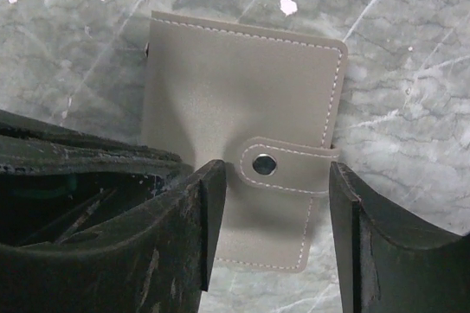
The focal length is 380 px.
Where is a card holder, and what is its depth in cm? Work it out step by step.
Location: (245, 81)
Edges: (143, 130), (336, 159)
Size in pixels = √((336 − 143)² + (159 − 130)²) = 195 px
Actual size ≈ 8.1 cm
Depth = focal length × actual size ÷ size in pixels = 380 × 8.1 ÷ 195 = 15.8 cm
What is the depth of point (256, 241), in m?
0.169
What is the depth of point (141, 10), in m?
0.154
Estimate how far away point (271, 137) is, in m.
0.154
